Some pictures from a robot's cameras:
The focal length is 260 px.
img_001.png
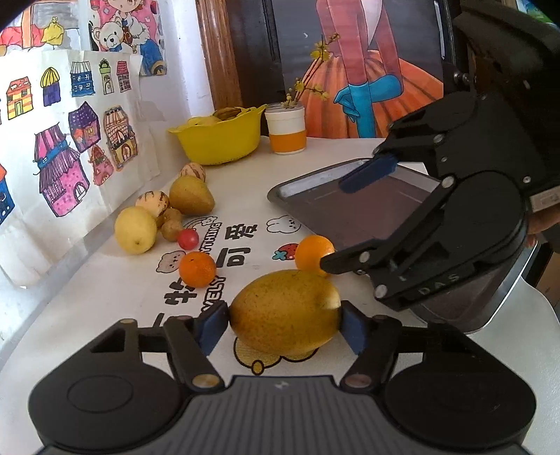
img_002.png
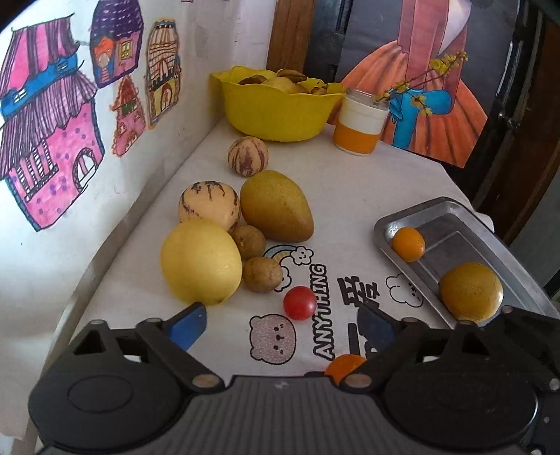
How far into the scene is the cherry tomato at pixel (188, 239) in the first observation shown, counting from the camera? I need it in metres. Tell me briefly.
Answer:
I'd say 0.267 meters.
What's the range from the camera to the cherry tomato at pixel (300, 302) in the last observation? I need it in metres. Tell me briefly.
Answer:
Approximately 0.172 meters.
